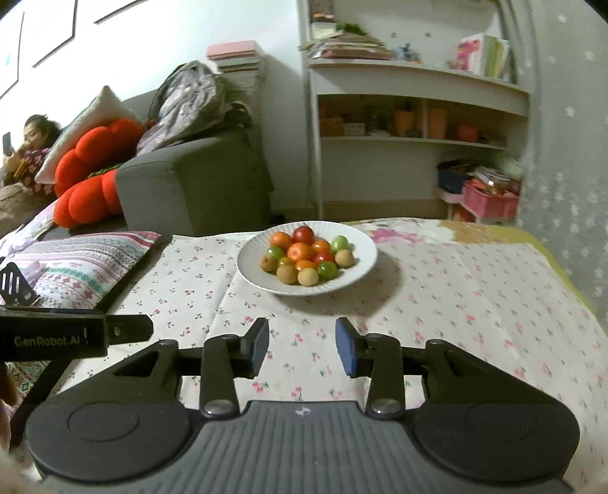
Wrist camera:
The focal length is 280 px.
Is the surface at (x=478, y=340) farther from the camera than the surface at (x=92, y=304)? Answer yes or no. -> no
How far back from the lens is the surface at (x=420, y=109), in millimeters? Tell me briefly. -> From the lens, the surface at (x=420, y=109) is about 1047 mm away.
In this picture, how far from the camera is the surface at (x=316, y=67), in millimeters? Tell me briefly. -> The surface at (x=316, y=67) lies at roughly 766 mm from the camera.
